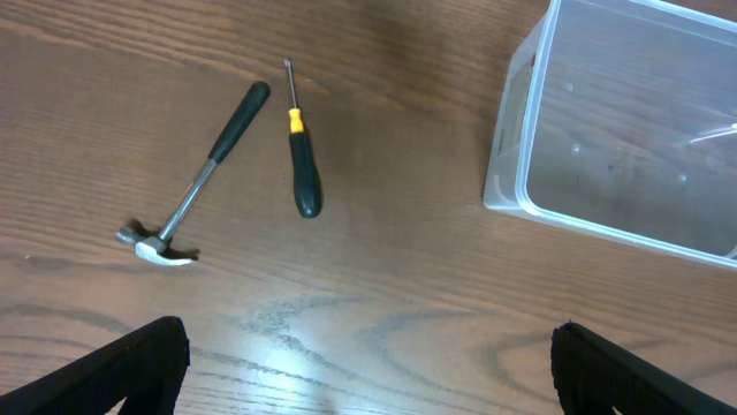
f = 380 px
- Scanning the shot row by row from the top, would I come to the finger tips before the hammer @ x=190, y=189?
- No.
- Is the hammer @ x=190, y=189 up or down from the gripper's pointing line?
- Down.
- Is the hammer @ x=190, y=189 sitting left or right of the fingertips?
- Left.
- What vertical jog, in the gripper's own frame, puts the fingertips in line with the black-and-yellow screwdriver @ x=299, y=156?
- 3.3 cm down.
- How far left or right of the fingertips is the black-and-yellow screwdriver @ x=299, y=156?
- 6.3 cm left.
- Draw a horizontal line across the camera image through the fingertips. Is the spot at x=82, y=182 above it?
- Yes.
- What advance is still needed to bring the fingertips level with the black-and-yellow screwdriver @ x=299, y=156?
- Around 24.9 cm.
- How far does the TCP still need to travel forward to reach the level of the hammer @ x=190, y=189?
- Around 23.4 cm.
